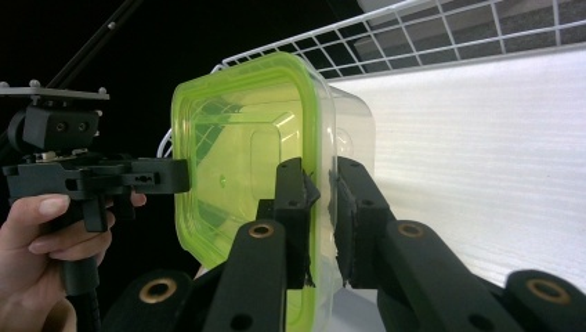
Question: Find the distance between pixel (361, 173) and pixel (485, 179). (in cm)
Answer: 27.9 cm.

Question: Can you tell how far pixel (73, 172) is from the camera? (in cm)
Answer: 20.1 cm.

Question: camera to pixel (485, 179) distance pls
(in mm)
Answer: 310 mm.

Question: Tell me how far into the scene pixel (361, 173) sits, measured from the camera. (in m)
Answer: 0.096 m.

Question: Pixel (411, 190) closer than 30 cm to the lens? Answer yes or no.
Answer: No.

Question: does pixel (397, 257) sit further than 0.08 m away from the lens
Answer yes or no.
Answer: No.

